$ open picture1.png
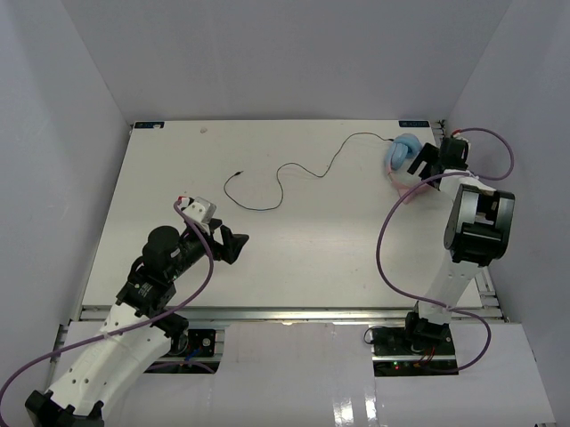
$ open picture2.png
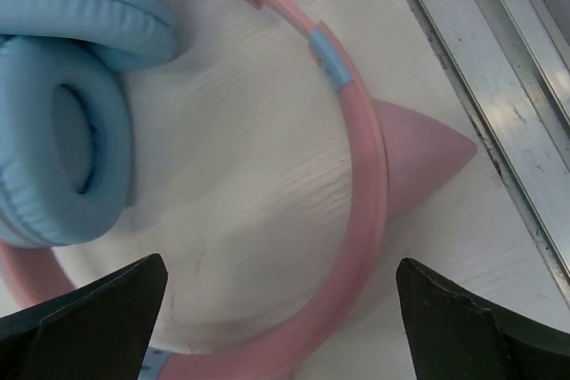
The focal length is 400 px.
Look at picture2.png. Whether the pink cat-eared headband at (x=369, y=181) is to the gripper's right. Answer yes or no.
yes

